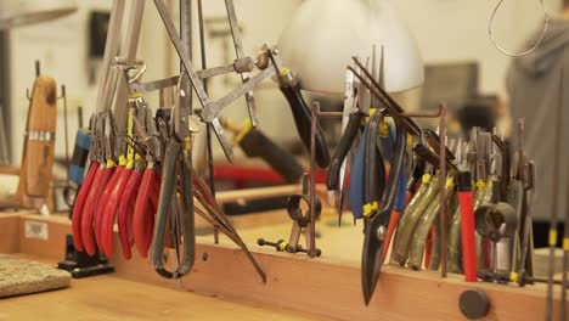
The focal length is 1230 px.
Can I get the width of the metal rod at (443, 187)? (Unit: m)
approx. 0.006 m
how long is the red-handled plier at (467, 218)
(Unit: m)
approx. 0.125 m
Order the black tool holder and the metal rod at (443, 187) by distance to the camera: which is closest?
the metal rod
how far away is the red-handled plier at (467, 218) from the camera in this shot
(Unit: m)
approx. 1.090 m
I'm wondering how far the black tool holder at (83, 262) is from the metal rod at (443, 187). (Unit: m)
approx. 0.469 m
